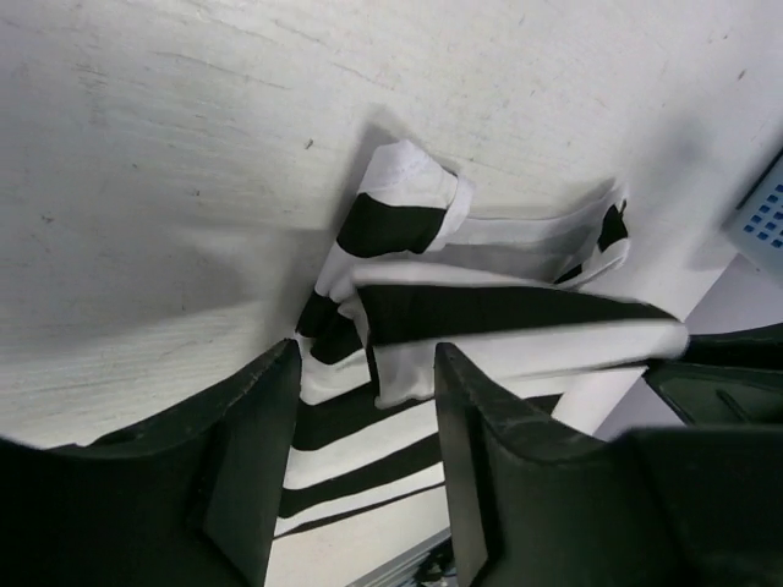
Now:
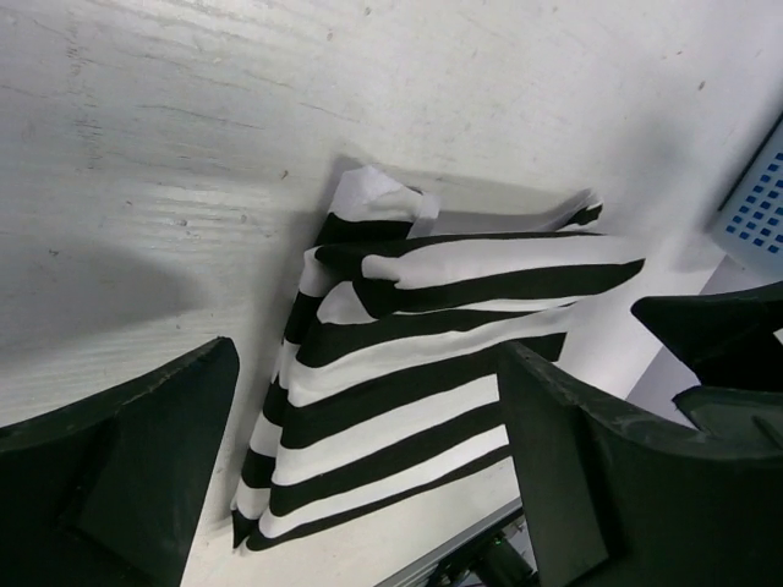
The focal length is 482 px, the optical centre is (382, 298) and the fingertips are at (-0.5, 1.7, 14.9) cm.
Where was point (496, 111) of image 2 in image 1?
[536, 88]
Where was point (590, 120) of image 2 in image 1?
[628, 105]
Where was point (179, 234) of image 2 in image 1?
[191, 206]
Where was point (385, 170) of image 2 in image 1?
[421, 146]
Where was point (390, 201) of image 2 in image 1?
[426, 183]
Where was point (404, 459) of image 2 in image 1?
[417, 461]
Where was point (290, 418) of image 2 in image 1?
[303, 416]
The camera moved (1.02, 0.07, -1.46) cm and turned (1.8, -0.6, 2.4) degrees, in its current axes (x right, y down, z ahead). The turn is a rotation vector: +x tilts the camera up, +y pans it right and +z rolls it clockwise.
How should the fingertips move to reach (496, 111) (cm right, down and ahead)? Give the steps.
Same point in image 1: (536, 88)
Lens distortion: small
With the camera's turn undone = (536, 88) rotated by (-1.8, 0.6, -2.4) degrees = (531, 99)
Shift in x = 531 − 496 = 35 px
Pixels from centre = 531 − 382 = 149 px
Depth = (focal length × move right − pixels from centre × move ahead) / shift = (482 × 1.02 − 149 × (-1.46)) / 35 = (491.64 − (-217.54)) / 35 = 709.18 / 35 = 20.3 cm
Right of the camera = (x − centre x) × depth / focal length = (496 − 382) × 20.3 / 482 = 4.8 cm
Down from the camera = (y − centre y) × depth / focal length = (111 − 298) × 20.3 / 482 = -7.9 cm
Offset = (right, down, depth) − fingertips = (4.8, -7.9, 20.3) − (-0.5, 1.7, 14.9) = (5.3, -9.6, 5.4) cm
Between the fingers? no
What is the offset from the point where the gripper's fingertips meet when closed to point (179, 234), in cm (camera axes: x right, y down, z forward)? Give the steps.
Same point in image 1: (191, 206)
Lens distortion: small, but the point shifts too little to triangulate reliably
Depth by eye ≈ 14.1 cm
Right of the camera = (x − centre x) × depth / focal length = (179 − 382) × 14.1 / 482 = -5.9 cm
Down from the camera = (y − centre y) × depth / focal length = (234 − 298) × 14.1 / 482 = -1.9 cm
Offset = (right, down, depth) − fingertips = (-5.9, -1.9, 14.1) − (-0.5, 1.7, 14.9) = (-5.4, -3.6, -0.8) cm
Between the fingers? no
